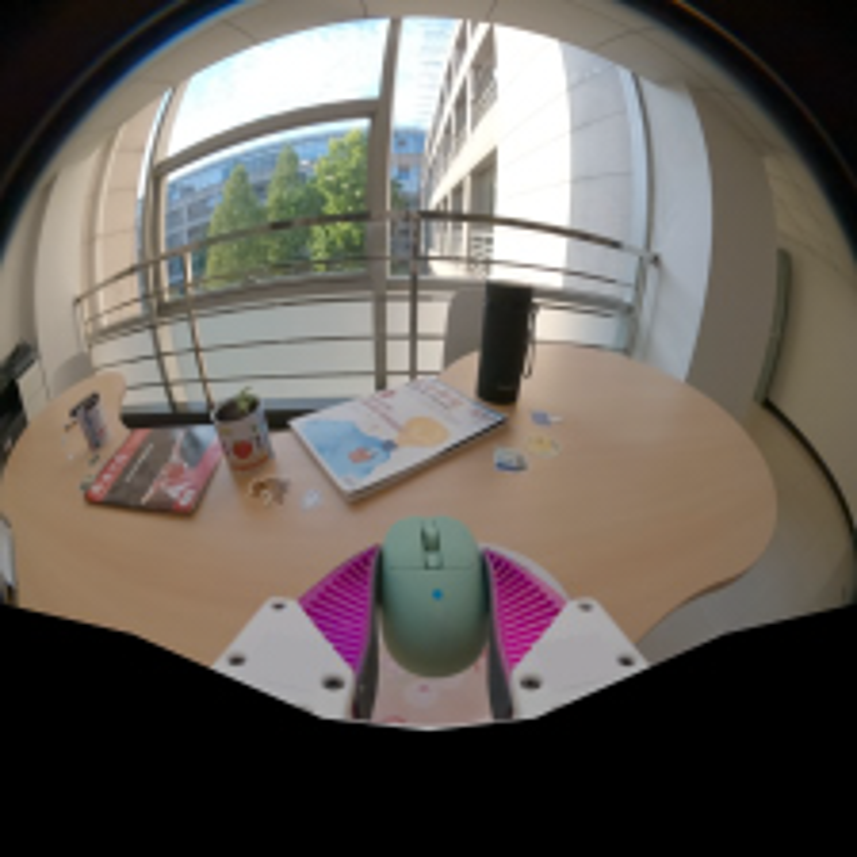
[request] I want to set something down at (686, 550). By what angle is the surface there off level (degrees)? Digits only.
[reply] 0
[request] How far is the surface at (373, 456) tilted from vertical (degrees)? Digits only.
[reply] 89
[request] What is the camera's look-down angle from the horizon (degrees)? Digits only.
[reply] 32
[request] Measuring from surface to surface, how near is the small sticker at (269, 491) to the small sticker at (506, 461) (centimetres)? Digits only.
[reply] 28
